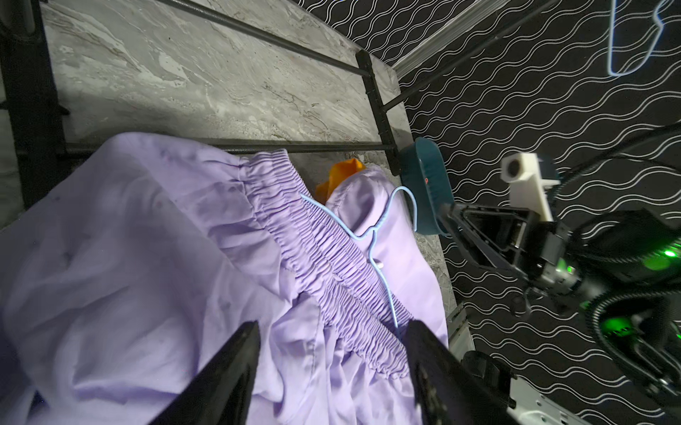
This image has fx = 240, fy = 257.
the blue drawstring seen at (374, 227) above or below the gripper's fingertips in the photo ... Above.
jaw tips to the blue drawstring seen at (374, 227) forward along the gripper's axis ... 16 centimeters.
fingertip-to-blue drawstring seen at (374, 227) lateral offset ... 4 centimeters right.
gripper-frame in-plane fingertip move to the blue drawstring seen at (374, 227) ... 4 centimeters right, 5 centimeters down.
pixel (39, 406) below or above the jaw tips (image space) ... Below.
